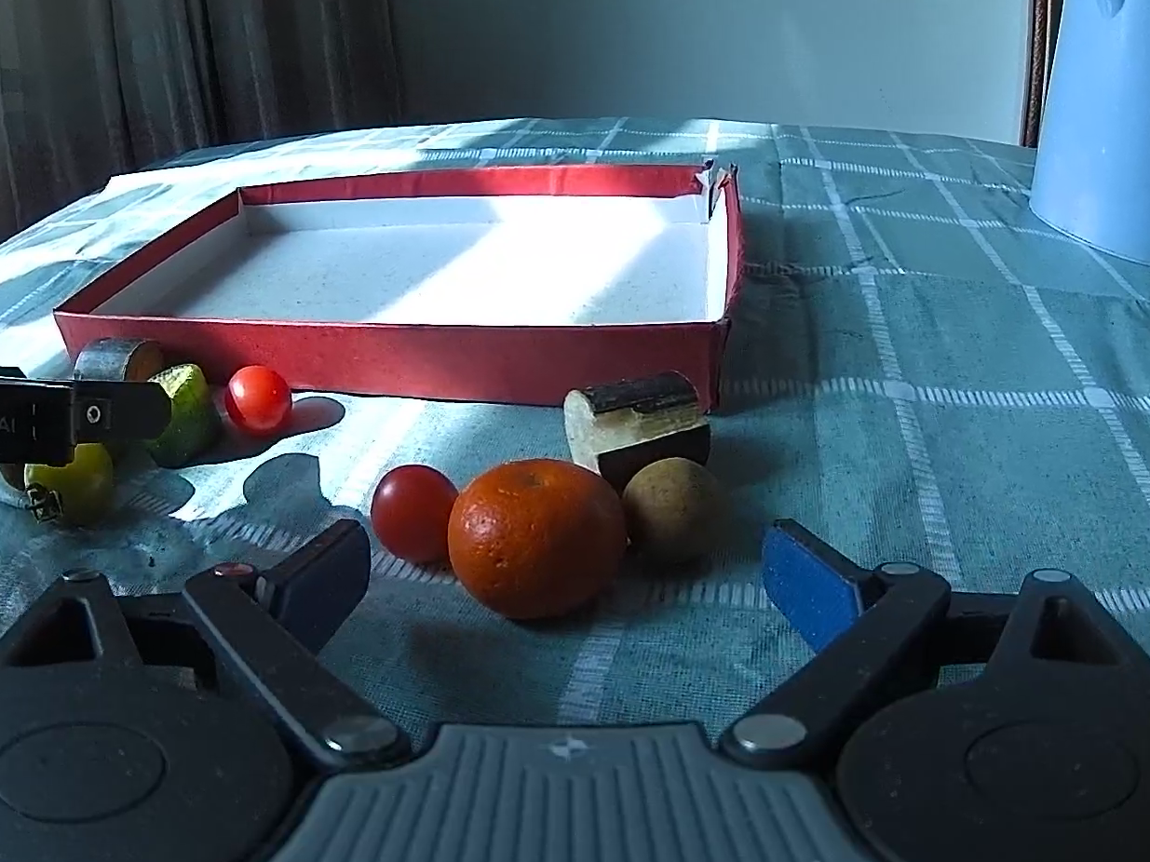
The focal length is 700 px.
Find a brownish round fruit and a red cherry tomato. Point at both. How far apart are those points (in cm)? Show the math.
Brownish round fruit: pixel (672, 508), depth ≈ 17.3 cm
Red cherry tomato: pixel (413, 511), depth ≈ 17.6 cm
Difference in the image plane ≈ 6.7 cm
Depth difference = 17.6 - 17.3 = 0.3 cm
Straight-line distance = sqrt(difference in the image plane^2 + depth difference^2) = sqrt(6.7^2 + 0.3^2) = 6.7 cm
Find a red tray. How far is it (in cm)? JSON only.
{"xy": [388, 353], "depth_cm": 25.1}
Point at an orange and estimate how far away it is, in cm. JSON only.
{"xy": [537, 536], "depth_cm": 15.4}
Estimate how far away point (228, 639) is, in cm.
7.0
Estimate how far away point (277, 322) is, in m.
0.253
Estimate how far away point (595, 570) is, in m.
0.157
